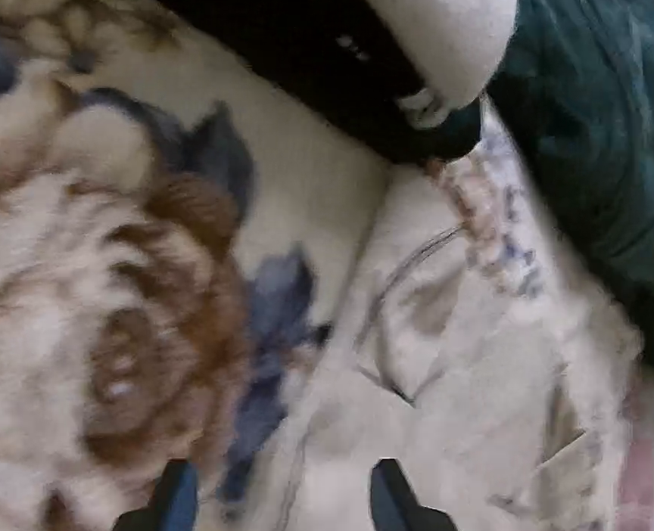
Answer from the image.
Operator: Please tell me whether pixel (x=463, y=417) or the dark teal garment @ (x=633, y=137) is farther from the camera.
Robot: The dark teal garment @ (x=633, y=137)
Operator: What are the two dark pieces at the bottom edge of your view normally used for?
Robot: gripping objects
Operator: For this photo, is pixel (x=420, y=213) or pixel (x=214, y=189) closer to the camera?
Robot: Pixel (x=214, y=189)
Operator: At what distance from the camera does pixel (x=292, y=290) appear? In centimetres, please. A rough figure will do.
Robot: 19 cm
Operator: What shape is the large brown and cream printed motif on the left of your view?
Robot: a roundish flower
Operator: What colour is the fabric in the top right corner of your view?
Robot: dark teal
